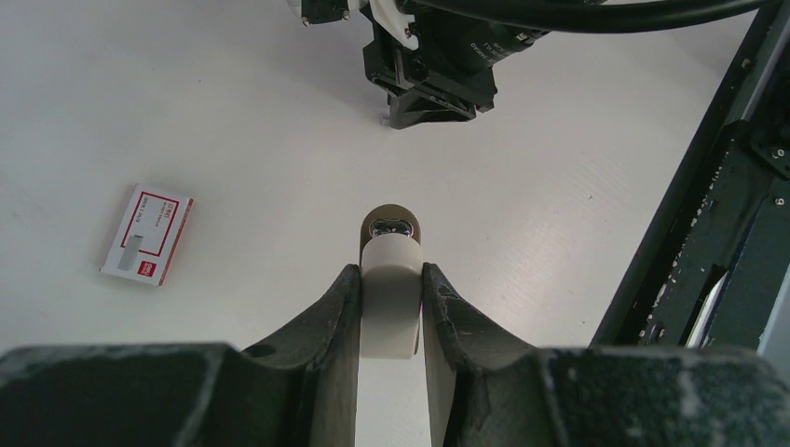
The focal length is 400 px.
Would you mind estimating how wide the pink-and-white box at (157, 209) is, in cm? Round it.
4 cm
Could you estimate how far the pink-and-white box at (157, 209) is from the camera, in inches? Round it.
12 in
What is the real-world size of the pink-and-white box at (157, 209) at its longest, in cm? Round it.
7 cm
